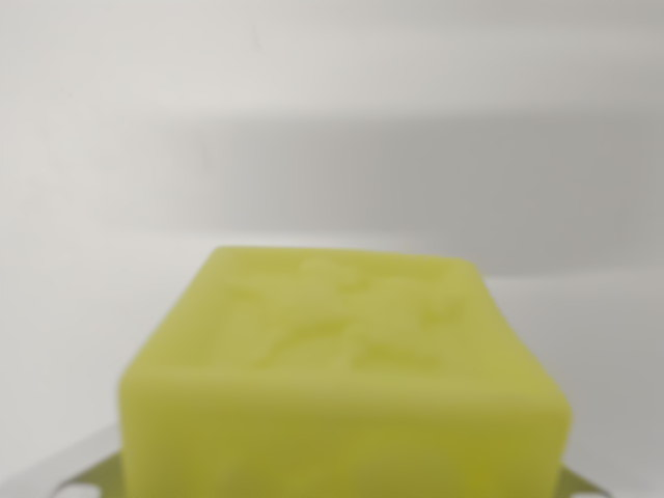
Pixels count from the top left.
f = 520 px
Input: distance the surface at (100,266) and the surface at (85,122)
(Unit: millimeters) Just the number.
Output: 58
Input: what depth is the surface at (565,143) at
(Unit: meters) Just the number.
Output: 0.202
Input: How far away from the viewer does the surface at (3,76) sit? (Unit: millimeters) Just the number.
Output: 196
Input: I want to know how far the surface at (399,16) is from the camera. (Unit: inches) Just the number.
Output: 7.4
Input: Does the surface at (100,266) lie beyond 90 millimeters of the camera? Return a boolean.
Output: True
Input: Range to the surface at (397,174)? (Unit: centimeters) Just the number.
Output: 20.6
